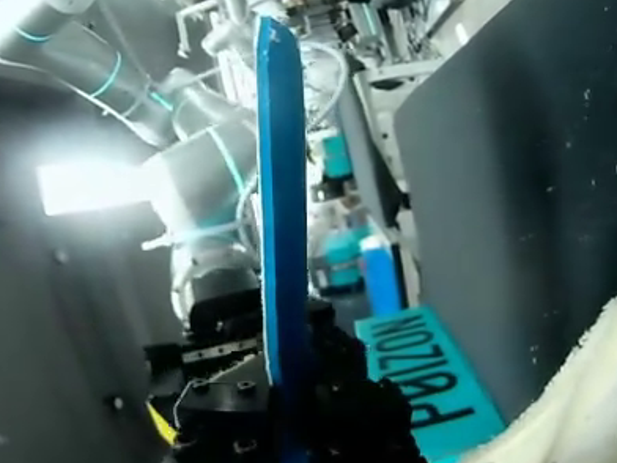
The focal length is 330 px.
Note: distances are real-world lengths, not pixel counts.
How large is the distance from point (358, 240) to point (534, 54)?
1.91 metres

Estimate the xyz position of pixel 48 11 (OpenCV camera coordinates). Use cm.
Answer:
(-31.6, -27.5, 24.5)

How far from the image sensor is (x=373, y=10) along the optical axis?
256.6cm

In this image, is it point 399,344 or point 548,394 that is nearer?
point 548,394

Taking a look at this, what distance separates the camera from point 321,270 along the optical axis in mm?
2017

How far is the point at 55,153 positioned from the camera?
6.755 feet

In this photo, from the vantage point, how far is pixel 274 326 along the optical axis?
83mm

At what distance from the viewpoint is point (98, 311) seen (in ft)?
7.96

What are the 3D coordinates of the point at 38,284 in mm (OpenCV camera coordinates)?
(-1963, 385, 1819)

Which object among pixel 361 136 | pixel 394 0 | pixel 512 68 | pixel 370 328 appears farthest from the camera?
pixel 394 0

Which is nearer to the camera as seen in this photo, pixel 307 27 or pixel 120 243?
pixel 120 243

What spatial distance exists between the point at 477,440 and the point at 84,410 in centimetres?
295.3

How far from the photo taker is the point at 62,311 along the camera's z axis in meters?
2.02

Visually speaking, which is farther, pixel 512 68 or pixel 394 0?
pixel 394 0

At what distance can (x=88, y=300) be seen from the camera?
2.33 m

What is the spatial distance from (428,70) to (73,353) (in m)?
3.02

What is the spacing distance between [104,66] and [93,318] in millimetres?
2656

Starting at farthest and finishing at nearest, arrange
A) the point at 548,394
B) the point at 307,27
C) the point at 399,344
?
the point at 307,27
the point at 399,344
the point at 548,394

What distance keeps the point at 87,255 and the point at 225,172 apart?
107.09 inches

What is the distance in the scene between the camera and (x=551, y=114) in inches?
6.06

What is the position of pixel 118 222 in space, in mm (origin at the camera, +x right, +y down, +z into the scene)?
(-1830, -87, 2852)

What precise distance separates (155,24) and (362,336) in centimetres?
460.0

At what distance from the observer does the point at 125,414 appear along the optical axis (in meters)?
2.48
